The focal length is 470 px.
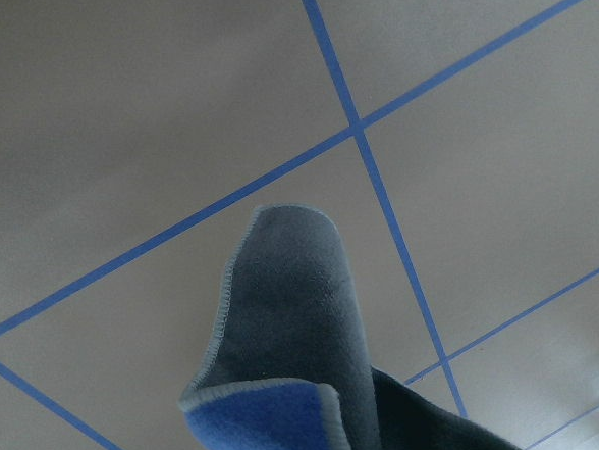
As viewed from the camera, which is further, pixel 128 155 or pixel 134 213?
pixel 134 213

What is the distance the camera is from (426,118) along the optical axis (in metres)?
0.453

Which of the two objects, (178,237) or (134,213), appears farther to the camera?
(178,237)

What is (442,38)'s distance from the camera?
0.416 m

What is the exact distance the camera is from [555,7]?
438mm

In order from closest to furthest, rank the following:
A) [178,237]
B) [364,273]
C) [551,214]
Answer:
[178,237] < [364,273] < [551,214]

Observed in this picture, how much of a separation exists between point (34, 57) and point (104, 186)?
106 millimetres

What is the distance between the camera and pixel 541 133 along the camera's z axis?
1.675ft

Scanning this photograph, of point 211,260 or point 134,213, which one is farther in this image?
point 211,260

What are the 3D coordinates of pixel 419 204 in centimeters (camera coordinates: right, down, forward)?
(12.7, -2.2, 50.5)

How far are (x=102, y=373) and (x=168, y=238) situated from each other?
0.171 metres

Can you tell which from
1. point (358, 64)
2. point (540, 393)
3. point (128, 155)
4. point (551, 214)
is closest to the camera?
point (128, 155)

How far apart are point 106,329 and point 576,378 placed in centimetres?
78.2

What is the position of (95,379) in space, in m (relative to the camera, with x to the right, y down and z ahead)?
(-0.208, 0.157, 0.478)

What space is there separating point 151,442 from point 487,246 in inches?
18.22

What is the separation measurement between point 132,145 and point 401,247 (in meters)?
0.304

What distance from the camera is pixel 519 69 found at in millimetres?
459

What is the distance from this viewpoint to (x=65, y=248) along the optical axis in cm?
39.8

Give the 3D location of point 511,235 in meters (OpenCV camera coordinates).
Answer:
(0.257, 0.012, 0.579)

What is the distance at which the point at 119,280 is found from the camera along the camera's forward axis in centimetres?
43.0

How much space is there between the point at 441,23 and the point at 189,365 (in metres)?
0.418

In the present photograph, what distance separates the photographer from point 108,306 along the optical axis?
0.440 meters

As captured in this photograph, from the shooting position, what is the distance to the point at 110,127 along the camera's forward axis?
360 mm
